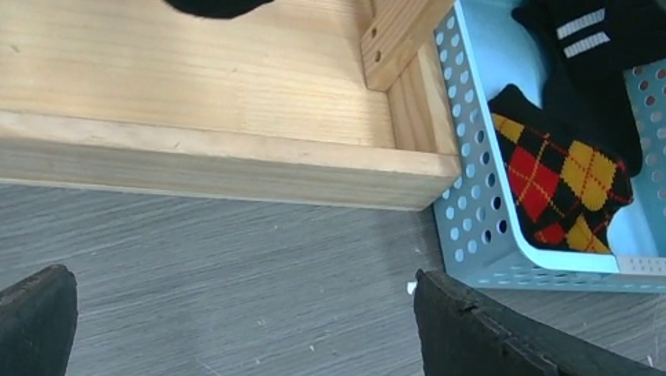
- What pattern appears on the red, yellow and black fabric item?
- Argyle diamonds with thin crossing lines
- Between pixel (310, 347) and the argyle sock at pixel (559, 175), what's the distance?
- 20.3cm
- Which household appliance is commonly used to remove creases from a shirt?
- A clothes iron
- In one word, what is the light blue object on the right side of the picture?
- Basket
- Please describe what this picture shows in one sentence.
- A light wooden tray with a dark item in it stands beside a light blue plastic basket containing socks, on a grey surface with dark gripper fingers visible at the bottom.
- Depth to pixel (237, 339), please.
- 33.2cm
